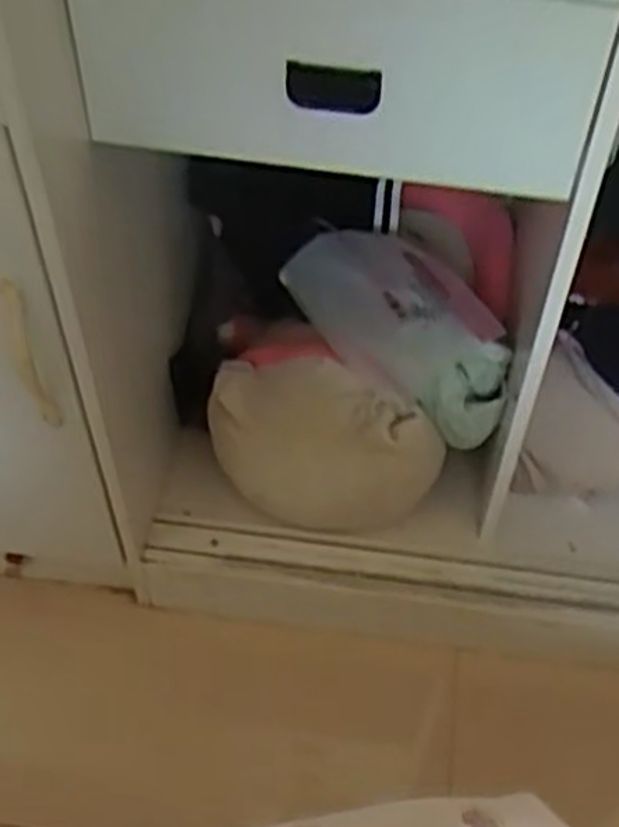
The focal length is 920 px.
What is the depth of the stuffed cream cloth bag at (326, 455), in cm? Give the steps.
Edge pixels: (211, 444), (445, 444)
True size ~ 27.5 cm
Size in the image = 445 - 211 = 234 px
Depth = focal length * true size / size in the image = 920 * 27.5 / 234 = 108.1 cm
